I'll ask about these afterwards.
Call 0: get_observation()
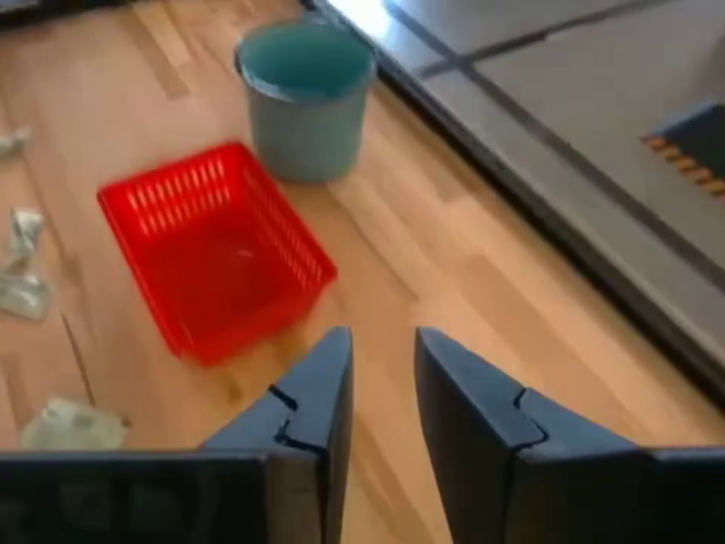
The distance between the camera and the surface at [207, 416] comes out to 31.3 centimetres.
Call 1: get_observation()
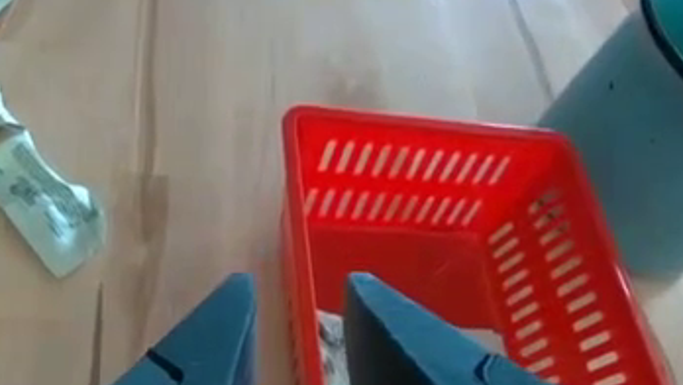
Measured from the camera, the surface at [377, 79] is 32.5 centimetres away.
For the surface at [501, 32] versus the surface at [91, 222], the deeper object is the surface at [501, 32].
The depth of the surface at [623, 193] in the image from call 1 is 27.2 centimetres.
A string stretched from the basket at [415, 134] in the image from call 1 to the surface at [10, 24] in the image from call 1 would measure 18.5 centimetres.
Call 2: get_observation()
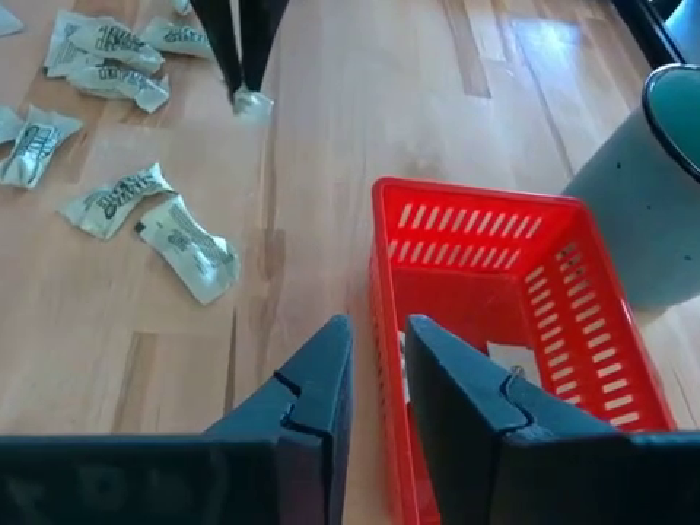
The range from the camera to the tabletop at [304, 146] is 29.5 centimetres.
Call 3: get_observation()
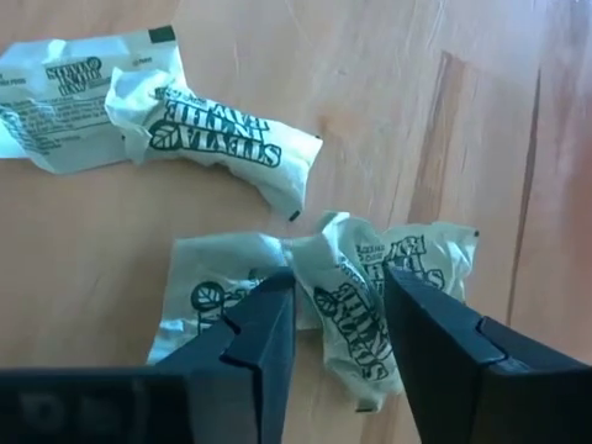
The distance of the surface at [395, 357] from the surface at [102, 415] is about 8.2 centimetres.
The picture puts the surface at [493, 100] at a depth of 14.6 centimetres.
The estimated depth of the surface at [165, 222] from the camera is 10.6 centimetres.
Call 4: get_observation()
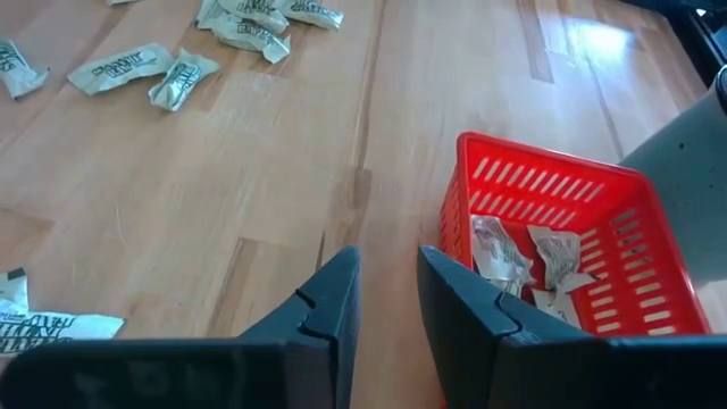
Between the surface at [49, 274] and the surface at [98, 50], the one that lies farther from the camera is the surface at [98, 50].
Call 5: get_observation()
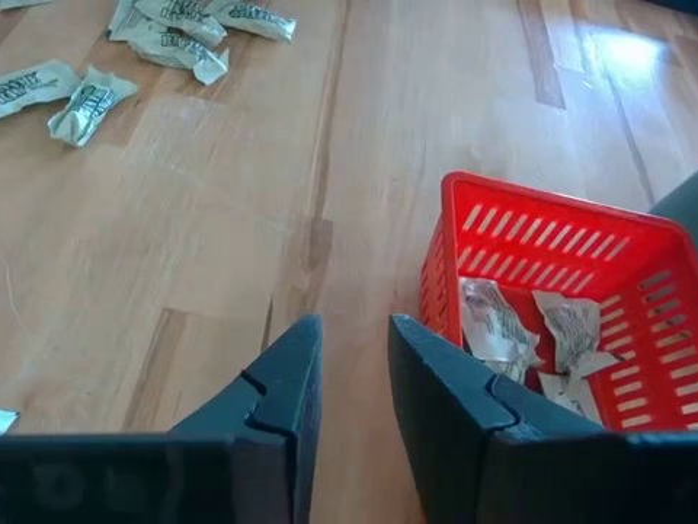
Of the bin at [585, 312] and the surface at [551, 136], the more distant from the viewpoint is the surface at [551, 136].
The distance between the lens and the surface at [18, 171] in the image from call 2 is 22.9 centimetres.
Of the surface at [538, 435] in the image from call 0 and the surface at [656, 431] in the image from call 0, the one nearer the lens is the surface at [538, 435] in the image from call 0.
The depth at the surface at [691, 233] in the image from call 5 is 23.6 centimetres.
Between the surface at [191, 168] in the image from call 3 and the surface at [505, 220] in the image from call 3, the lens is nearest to the surface at [191, 168] in the image from call 3.
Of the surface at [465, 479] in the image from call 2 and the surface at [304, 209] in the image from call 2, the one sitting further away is the surface at [304, 209] in the image from call 2.
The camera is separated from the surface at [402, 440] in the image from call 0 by 31.5 centimetres.
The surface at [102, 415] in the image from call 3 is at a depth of 3.7 centimetres.
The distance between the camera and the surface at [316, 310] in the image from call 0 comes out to 36.3 centimetres.
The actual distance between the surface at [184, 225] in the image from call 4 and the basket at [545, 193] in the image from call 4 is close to 20.2 centimetres.
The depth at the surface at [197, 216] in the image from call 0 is 39.2 centimetres.
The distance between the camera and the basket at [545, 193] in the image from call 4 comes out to 21.4 centimetres.
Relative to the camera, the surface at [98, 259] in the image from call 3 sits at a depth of 10.0 centimetres.
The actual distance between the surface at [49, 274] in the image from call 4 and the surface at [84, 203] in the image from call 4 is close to 3.8 centimetres.
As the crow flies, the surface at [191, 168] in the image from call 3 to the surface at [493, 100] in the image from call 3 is 11.2 centimetres.
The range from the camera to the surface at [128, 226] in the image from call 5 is 20.8 centimetres.
